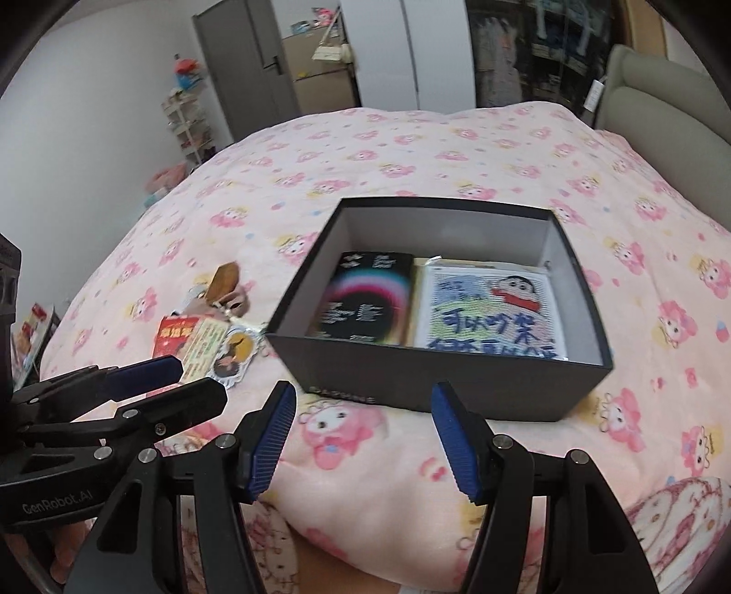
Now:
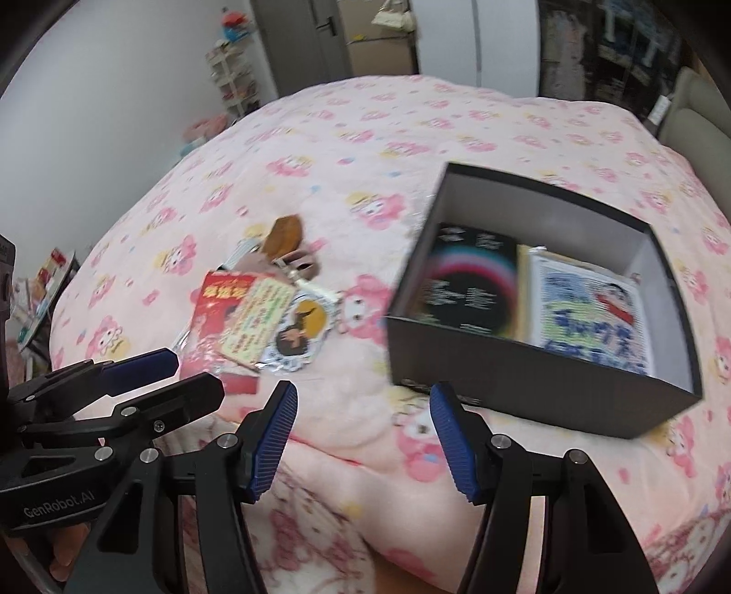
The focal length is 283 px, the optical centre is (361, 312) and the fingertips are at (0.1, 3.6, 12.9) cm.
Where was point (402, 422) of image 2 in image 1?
[305, 420]
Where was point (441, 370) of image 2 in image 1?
[338, 376]
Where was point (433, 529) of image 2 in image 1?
[340, 511]
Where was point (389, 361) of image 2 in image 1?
[291, 373]
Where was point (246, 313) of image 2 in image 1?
[191, 347]
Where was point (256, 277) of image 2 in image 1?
[199, 318]
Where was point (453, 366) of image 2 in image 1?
[346, 372]
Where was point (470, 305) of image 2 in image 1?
[359, 319]
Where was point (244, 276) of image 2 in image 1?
[190, 318]
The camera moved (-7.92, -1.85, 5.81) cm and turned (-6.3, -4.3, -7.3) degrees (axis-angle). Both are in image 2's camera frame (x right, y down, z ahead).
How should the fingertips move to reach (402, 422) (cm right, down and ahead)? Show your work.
In image 1: (305, 420)
Lens distortion: too large to triangulate
Depth by eye ≈ 21.8 cm
Right of the camera ≈ 3.4 cm
Down from the camera ≈ 9.0 cm
Offset = (right, down, depth) - fingertips = (3.4, 9.0, 21.8) - (0.1, 3.6, 12.9) = (3.3, 5.4, 8.9) cm
Between the fingers? no
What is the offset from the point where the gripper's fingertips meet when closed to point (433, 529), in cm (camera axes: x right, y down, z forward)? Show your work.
In image 1: (340, 511)
Lens distortion: too large to triangulate
Depth by eye ≈ 16.2 cm
Right of the camera ≈ 5.4 cm
Down from the camera ≈ 16.4 cm
Offset = (right, down, depth) - fingertips = (5.4, 16.4, 16.2) - (0.1, 3.6, 12.9) = (5.3, 12.8, 3.3) cm
Between the fingers? no
